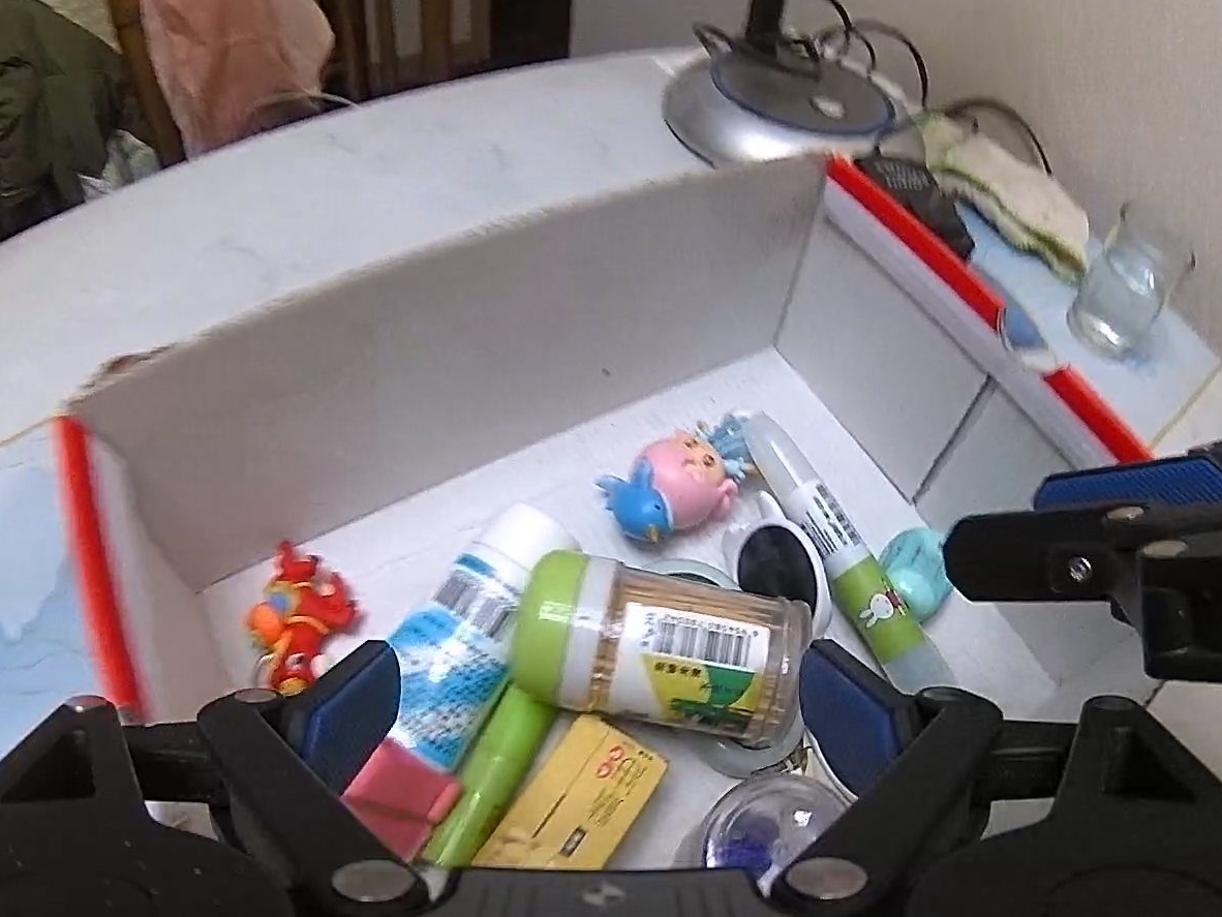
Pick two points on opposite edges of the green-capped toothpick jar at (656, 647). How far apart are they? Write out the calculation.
True size ≈ 4.2 cm
Edges: (642, 721), (671, 576)
Size in pixels = √((671 − 642)² + (721 − 576)²) = 148 px
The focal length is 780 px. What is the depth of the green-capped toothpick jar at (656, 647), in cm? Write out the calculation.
Depth = focal length × true size ÷ size in pixels = 780 × 4.2 ÷ 148 = 22.1 cm
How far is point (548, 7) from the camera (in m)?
2.317
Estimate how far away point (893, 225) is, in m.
0.255
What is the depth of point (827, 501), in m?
0.266
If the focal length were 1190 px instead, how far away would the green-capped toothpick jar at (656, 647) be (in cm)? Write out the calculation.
Depth = focal length × true size ÷ size in pixels = 1190 × 4.2 ÷ 148 = 33.8 cm
